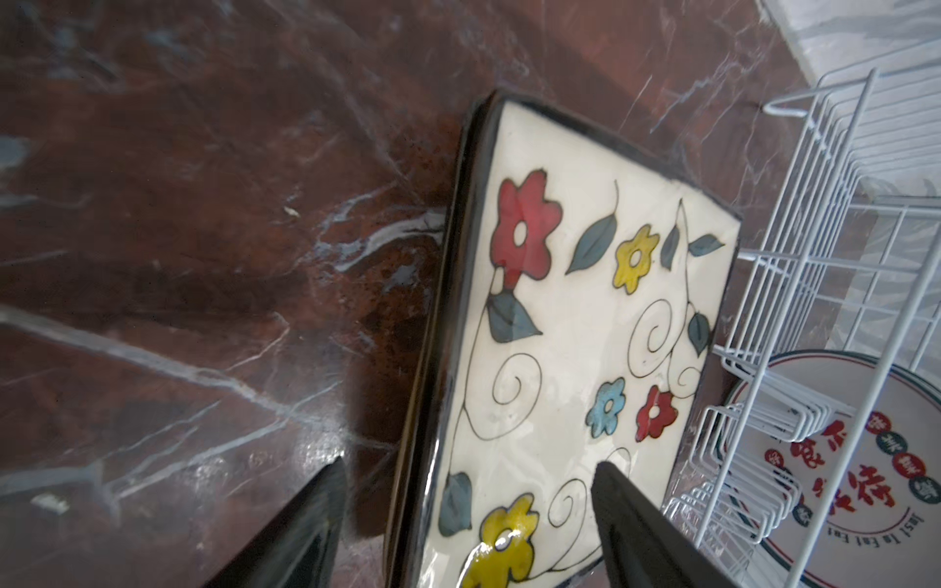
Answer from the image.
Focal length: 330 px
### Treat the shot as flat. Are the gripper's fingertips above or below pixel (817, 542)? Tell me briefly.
In the shot, the gripper's fingertips are above pixel (817, 542).

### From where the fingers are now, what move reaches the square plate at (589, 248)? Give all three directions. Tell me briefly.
The fingertips need to go 5 centimeters to the right, 4 centimeters up and 7 centimeters forward.

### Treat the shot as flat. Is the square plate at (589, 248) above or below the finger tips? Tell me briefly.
The square plate at (589, 248) appears above the finger tips in the shot.

